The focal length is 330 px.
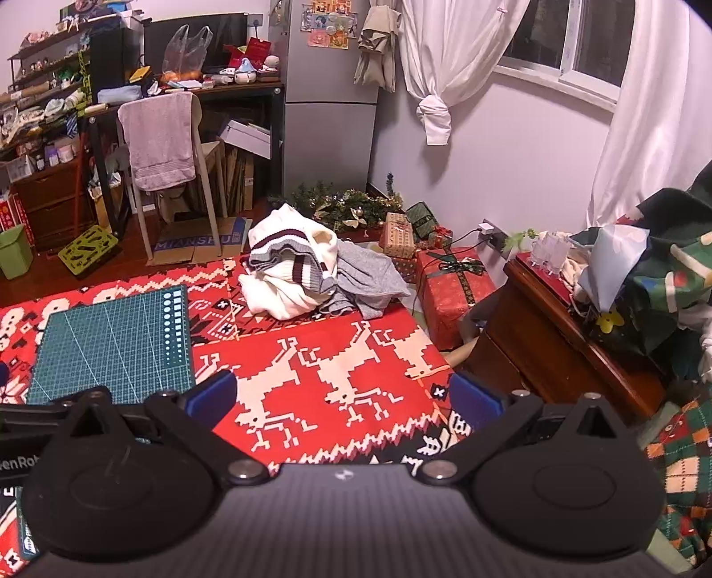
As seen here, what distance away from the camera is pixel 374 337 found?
18.68 inches

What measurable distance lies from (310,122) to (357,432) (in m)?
1.525

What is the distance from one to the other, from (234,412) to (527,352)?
674mm

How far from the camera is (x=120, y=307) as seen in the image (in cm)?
48.2

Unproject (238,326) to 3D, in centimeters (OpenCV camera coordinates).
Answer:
(-15.5, 5.1, 47.7)

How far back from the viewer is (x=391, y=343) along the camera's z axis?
466mm

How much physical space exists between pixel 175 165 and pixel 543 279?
124.6 centimetres

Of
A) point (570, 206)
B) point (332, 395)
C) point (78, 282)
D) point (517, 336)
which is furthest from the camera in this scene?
point (78, 282)

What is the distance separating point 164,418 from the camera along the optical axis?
6.9 centimetres

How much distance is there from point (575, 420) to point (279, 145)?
67.75 inches

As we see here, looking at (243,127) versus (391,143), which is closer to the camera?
(243,127)

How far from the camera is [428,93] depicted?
45.67 inches

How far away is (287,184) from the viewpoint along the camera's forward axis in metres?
1.659

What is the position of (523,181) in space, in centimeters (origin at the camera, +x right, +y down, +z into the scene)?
(63.5, -39.0, 98.4)

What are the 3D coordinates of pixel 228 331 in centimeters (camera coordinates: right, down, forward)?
(-16.8, 5.7, 46.8)

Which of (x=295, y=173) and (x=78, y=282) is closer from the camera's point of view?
(x=78, y=282)

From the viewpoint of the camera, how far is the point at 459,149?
1.229m

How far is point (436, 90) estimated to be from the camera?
1101 millimetres

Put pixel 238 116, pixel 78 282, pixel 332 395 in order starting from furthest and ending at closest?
1. pixel 238 116
2. pixel 78 282
3. pixel 332 395

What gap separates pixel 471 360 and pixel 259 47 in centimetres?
174.5

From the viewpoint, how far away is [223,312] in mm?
498

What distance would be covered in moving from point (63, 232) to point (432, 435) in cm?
202.2

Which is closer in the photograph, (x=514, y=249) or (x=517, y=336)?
(x=517, y=336)
